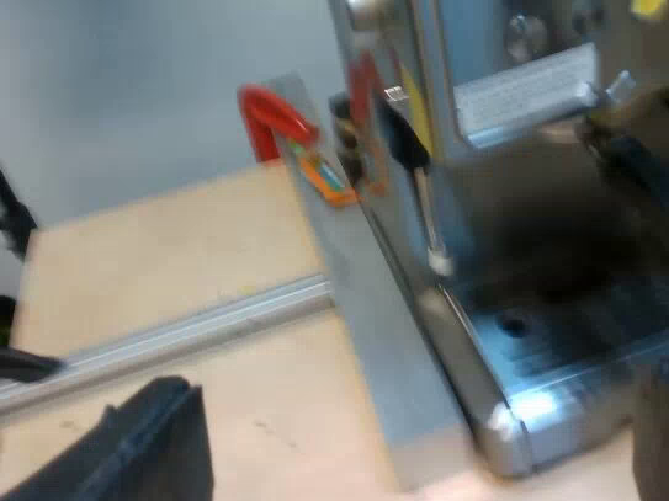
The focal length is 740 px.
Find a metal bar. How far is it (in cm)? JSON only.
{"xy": [226, 323], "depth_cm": 60.7}
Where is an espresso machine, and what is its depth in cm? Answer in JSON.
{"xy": [521, 70], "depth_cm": 33.7}
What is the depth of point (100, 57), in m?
1.276
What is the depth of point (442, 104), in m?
0.335
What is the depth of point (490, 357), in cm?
48.5
